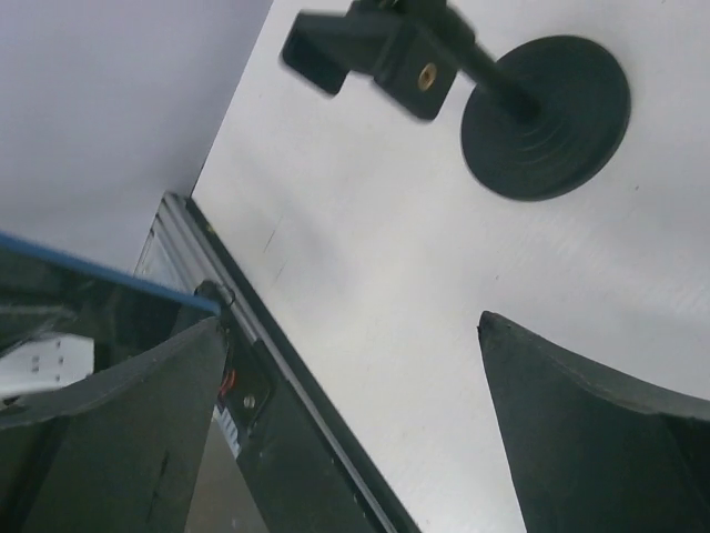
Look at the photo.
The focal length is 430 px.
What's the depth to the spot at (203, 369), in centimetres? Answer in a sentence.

Looking through the camera, the spot at (203, 369) is about 12.8 cm away.

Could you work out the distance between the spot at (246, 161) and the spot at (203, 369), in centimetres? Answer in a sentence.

The direct distance between the spot at (246, 161) and the spot at (203, 369) works out to 46.2 cm.

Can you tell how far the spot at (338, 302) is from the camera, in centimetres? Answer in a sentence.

Looking through the camera, the spot at (338, 302) is about 41.7 cm away.

